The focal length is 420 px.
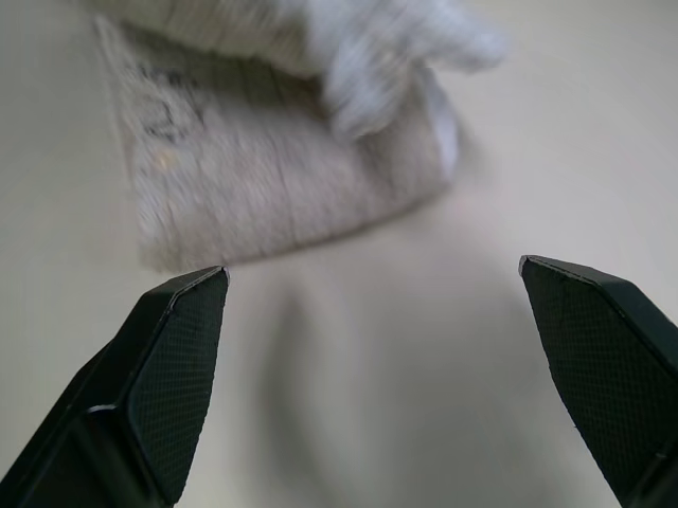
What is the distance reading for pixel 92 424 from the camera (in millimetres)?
55

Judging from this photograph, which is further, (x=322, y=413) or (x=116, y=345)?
(x=322, y=413)

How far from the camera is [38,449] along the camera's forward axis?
52 mm

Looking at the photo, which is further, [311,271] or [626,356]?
[311,271]

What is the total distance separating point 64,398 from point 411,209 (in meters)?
0.126

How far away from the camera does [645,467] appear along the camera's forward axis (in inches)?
2.41

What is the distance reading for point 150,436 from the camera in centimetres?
6.1

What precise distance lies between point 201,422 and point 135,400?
0.087ft

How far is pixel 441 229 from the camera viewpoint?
6.16 inches

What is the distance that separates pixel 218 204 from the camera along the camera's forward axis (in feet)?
0.459

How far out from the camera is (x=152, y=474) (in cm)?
6.2

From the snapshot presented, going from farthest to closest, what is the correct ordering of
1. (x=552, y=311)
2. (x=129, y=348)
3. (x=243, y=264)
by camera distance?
1. (x=243, y=264)
2. (x=552, y=311)
3. (x=129, y=348)

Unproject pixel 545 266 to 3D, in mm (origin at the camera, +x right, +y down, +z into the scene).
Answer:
(46, 3, 91)

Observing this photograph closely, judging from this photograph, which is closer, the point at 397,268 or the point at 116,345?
the point at 116,345

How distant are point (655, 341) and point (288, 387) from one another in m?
0.090

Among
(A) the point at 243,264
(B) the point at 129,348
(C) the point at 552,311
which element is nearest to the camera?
(B) the point at 129,348

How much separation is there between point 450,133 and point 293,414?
129 millimetres

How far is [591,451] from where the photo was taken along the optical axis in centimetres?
7.4

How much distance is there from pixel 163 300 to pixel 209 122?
8.9 centimetres

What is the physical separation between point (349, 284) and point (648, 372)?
0.301 ft

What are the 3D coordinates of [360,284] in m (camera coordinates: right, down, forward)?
(0.009, 0.010, 0.143)

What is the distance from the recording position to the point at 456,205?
0.163 m

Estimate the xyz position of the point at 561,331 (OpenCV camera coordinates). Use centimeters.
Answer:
(4.6, 1.6, 8.4)
